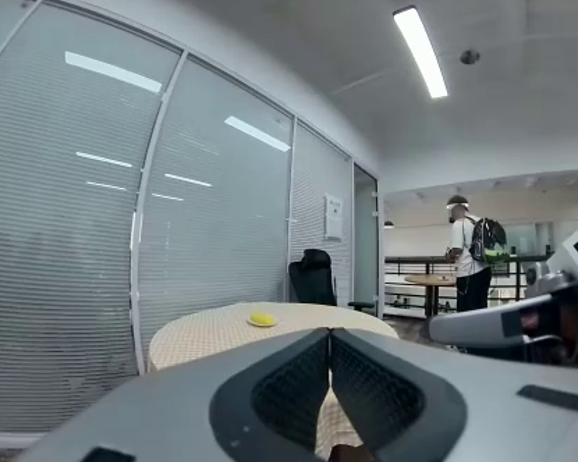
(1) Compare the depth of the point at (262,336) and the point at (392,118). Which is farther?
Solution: the point at (392,118)
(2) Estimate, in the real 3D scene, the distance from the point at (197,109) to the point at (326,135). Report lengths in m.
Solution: 1.42 metres
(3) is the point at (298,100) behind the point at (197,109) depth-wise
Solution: yes
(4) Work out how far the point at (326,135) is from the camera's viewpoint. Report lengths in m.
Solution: 2.17 metres
